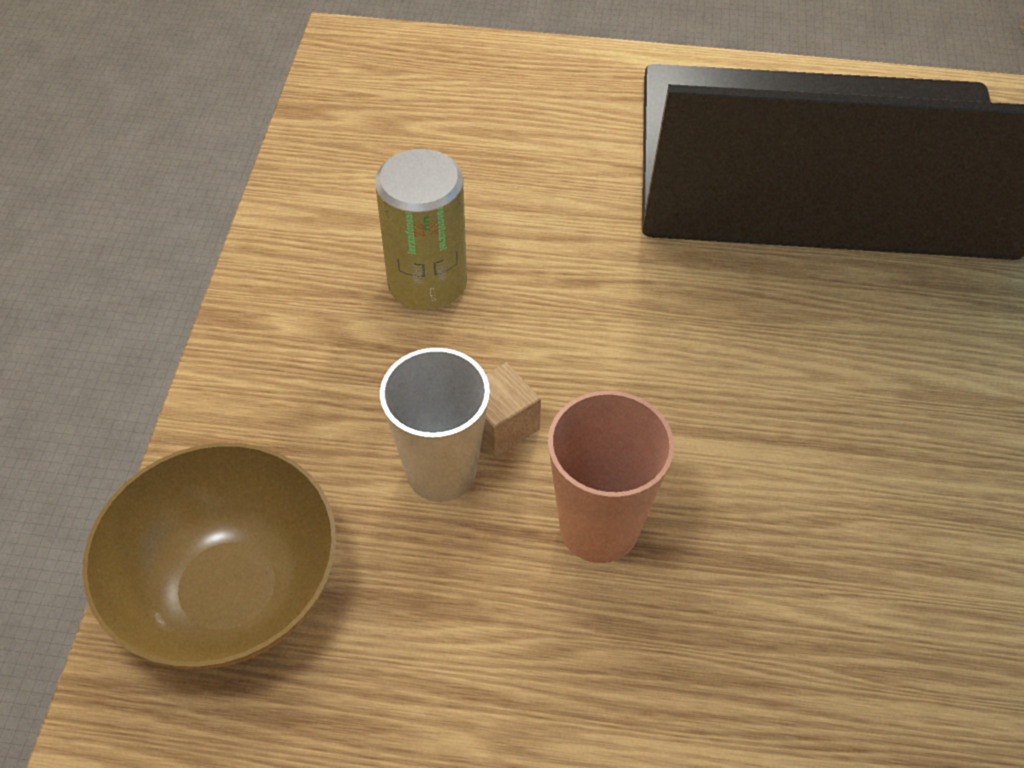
Along the viewing direction, how far away is the bowl @ 209,555? Report lengths in cm. Number only.
Answer: 80.9
Say which is more distant from the camera: point 103,387 or the laptop @ 832,162.
Answer: point 103,387
How far is the cup @ 607,460 to the bowl @ 209,555? Report lengths in cm. Number only.
Answer: 28.6
between point 516,692 and point 698,401 which is further from camera
Answer: point 698,401
Along the viewing direction, how far away is the cup @ 607,460? Report lengths in cm. Number only.
Answer: 81.0
How much more remote from the camera is point 684,215 than point 286,578? Report lengths in cm. Number only.
Answer: 15.7
